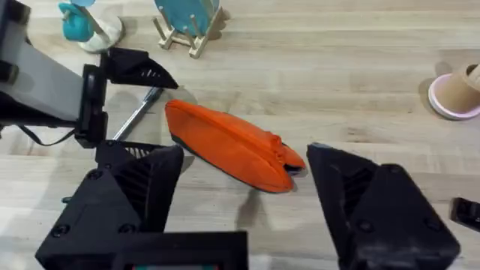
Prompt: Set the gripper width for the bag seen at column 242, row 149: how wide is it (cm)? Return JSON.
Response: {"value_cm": 8.4}

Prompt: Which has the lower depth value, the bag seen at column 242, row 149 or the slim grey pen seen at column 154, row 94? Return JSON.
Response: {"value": "bag"}

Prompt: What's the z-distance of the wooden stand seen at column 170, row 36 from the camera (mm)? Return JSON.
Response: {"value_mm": 545}

